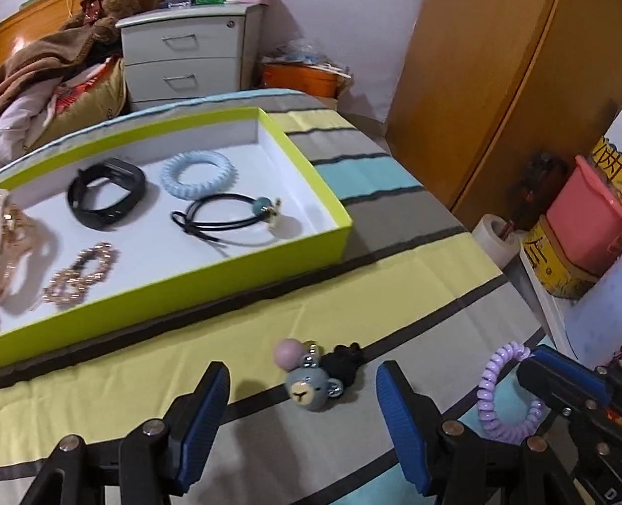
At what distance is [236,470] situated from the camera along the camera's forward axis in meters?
0.10

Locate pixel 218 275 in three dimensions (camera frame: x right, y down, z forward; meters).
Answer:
(-0.041, 0.010, 0.132)

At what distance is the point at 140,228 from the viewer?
0.557 ft

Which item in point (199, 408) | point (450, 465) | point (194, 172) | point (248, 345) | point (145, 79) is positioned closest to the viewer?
point (450, 465)

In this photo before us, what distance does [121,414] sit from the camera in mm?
103

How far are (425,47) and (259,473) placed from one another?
1.22 meters

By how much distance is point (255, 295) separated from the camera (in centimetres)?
15.6

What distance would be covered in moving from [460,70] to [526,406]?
82.7 centimetres

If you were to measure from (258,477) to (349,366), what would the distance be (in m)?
0.06

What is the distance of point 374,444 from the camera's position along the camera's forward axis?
0.12 meters

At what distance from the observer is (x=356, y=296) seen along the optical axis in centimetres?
16.6

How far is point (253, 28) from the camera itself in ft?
2.63

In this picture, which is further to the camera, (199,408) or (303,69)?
(303,69)

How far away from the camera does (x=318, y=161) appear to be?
9.75 inches

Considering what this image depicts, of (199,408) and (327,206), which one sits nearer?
(199,408)

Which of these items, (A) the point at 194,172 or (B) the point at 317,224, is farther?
(A) the point at 194,172

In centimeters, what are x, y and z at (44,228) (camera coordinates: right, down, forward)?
(-18.9, -2.4, 15.6)

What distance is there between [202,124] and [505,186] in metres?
0.72

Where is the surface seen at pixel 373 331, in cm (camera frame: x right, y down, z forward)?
(3.3, 4.1, 15.4)

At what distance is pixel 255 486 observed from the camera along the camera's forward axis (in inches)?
3.79

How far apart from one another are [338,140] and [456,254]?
15.3 cm

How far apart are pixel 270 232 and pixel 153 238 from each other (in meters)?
0.07

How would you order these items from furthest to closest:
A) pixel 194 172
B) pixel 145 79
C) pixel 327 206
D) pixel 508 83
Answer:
pixel 145 79 → pixel 508 83 → pixel 194 172 → pixel 327 206
